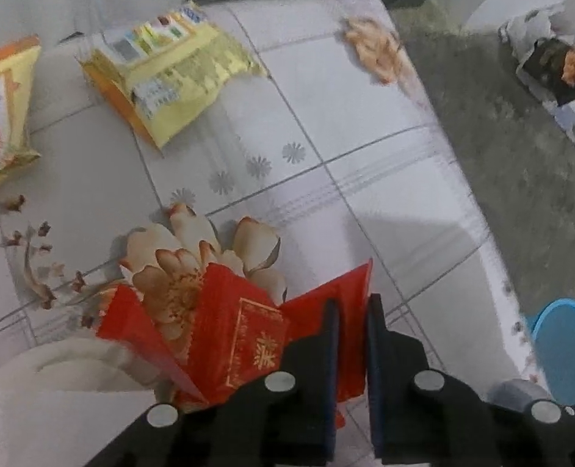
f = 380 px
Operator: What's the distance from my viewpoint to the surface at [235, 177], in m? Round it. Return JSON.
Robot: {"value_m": 0.22}
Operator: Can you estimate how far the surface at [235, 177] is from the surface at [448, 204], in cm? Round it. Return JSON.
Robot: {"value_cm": 15}
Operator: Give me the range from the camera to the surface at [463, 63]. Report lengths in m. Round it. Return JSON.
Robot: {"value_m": 1.01}
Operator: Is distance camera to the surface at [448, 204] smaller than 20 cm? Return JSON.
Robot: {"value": false}
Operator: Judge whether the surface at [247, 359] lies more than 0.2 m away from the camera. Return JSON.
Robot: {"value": false}
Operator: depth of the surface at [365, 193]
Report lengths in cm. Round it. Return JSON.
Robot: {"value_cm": 23}
